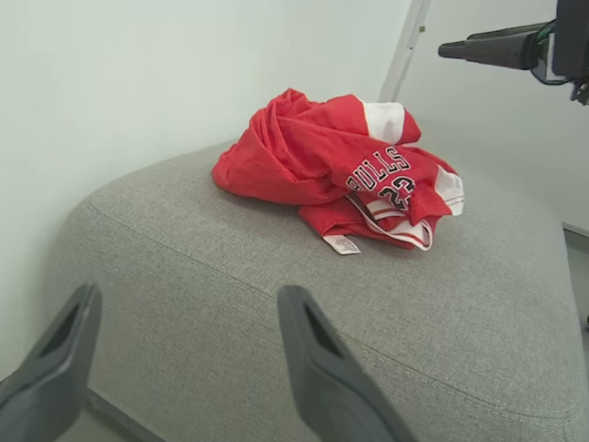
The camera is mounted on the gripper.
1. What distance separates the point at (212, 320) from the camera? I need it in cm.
40.0 centimetres.
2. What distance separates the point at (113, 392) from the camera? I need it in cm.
46.3 centimetres.
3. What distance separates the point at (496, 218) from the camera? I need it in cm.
63.2 centimetres.
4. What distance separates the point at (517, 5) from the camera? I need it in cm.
149.2 centimetres.
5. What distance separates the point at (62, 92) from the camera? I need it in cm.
47.1 centimetres.
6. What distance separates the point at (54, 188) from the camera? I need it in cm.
50.5 centimetres.
